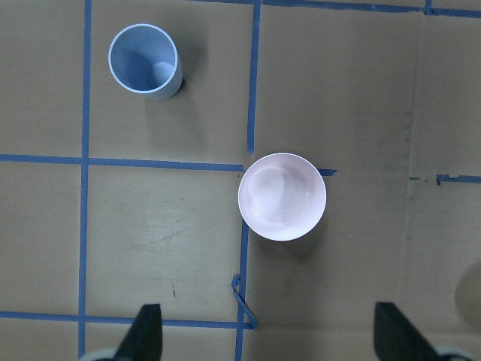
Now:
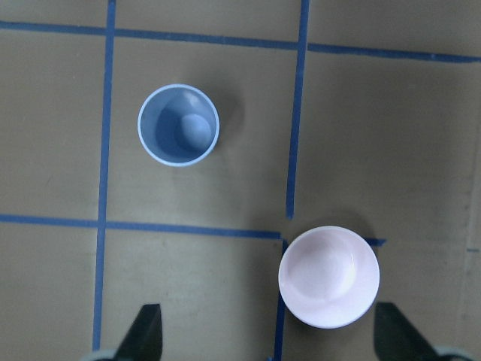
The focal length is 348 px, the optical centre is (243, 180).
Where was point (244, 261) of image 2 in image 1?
[211, 191]
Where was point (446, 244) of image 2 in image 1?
[390, 173]
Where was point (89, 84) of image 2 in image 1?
[72, 37]
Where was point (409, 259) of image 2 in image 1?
[357, 187]
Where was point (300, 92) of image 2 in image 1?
[256, 40]
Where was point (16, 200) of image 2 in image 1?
[10, 141]
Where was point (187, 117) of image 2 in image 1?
[157, 65]
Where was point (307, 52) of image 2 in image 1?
[262, 5]
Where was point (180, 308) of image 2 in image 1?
[156, 234]
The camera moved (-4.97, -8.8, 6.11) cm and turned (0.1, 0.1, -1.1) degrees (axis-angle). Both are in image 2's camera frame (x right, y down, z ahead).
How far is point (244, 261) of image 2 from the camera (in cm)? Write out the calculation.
Same point in image 1: (211, 191)
Lens distortion: small
Corrected for the turn = (211, 191) rotated by (-0.1, -0.1, 1.1) degrees = (210, 191)
Parallax in y = 191 - 261 = -70 px
Pixels from centre = 191 - 180 = 11 px
Depth = (focal length * move down - pixels from centre * move ahead) / parallax = (348 * (-8.8) - 11 * 6.11) / (-70) = (-3062.4 - 67.21) / (-70) = -3129.61 / (-70) = 44.7 cm
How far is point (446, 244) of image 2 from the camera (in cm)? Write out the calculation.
Same point in image 1: (390, 173)
Lens distortion: small
Corrected for the turn = (390, 173) rotated by (-0.1, -0.1, 1.1) degrees = (389, 176)
Parallax in y = 176 - 244 = -68 px
Pixels from centre = 176 - 180 = -4 px
Depth = (focal length * move down - pixels from centre * move ahead) / parallax = (348 * (-8.8) - (-4) * 6.11) / (-68) = (-3062.4 - (-24.44)) / (-68) = -3037.96 / (-68) = 44.7 cm
